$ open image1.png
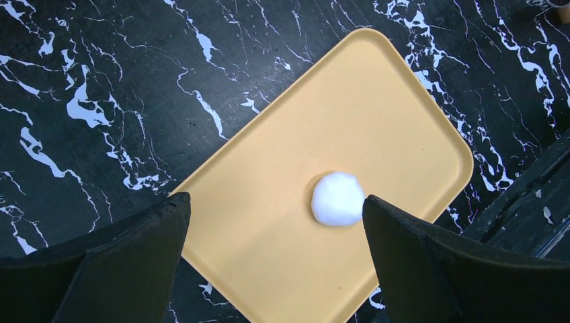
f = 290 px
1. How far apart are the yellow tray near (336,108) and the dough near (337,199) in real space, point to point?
9.8 cm
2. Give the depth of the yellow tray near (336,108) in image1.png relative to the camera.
31.3 cm
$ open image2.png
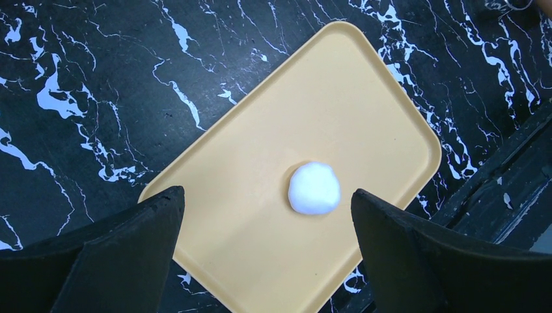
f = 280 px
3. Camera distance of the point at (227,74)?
28.7 cm
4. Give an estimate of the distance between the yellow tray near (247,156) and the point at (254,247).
9.5 cm
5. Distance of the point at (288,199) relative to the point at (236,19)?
19.5 cm
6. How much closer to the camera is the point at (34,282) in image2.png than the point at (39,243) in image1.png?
19.7 cm
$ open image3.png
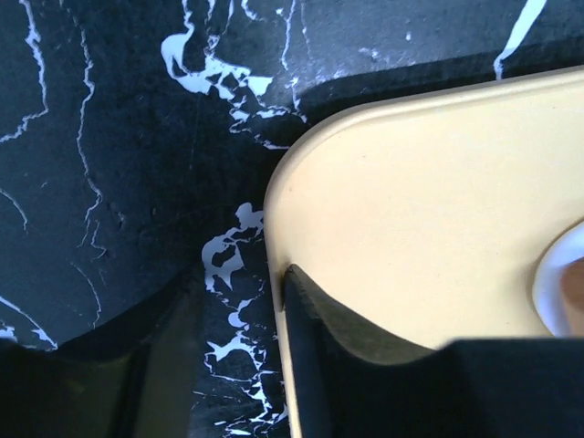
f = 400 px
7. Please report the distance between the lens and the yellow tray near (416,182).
14.5 cm
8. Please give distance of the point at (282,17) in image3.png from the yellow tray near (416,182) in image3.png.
7.3 cm
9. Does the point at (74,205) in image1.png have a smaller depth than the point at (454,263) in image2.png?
no
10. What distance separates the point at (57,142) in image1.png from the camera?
25.6 cm
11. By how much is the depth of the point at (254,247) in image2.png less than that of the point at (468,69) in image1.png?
6.1 cm
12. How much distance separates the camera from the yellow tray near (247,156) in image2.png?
29.1 cm
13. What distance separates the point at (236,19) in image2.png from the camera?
28.9 cm
